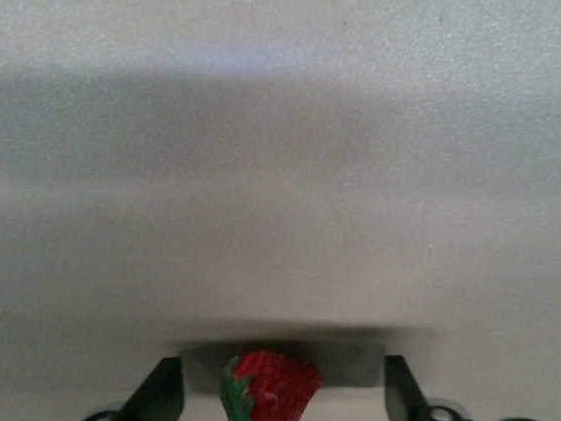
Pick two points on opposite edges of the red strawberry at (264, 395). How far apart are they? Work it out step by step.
Real size: about 3.2 cm
Edges: (225, 370), (299, 418)
Apparent size = sqrt((299 - 225)^2 + (418 - 370)^2) = 88 px
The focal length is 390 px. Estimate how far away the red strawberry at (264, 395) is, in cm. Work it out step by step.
Depth = focal length * real size / apparent size = 390 * 3.2 / 88 = 14.2 cm
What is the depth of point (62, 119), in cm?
12.0
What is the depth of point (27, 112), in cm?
11.9
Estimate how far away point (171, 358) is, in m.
0.146
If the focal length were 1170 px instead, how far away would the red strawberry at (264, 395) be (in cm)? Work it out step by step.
Depth = focal length * real size / apparent size = 1170 * 3.2 / 88 = 42.5 cm
